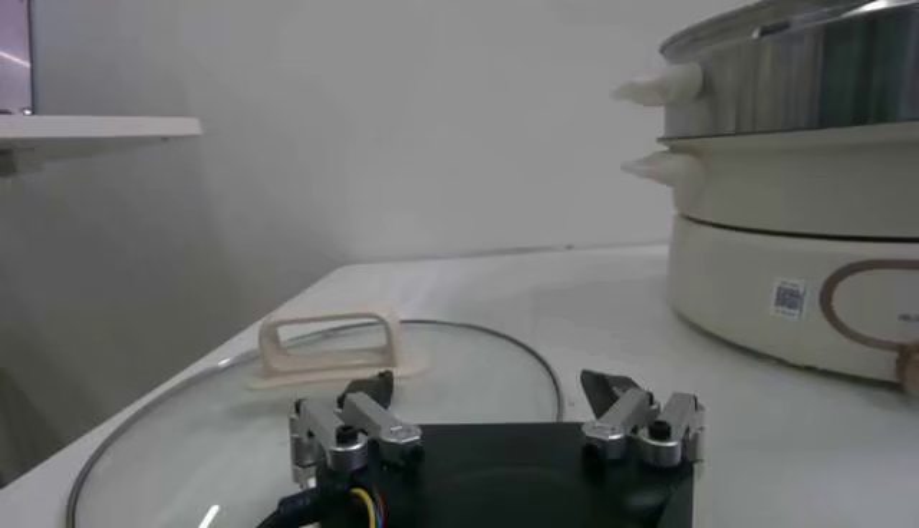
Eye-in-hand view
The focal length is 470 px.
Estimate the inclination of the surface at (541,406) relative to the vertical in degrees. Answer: 90
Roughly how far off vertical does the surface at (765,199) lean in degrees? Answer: 6
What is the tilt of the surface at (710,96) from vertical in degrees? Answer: 2
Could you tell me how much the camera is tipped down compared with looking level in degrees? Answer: 14
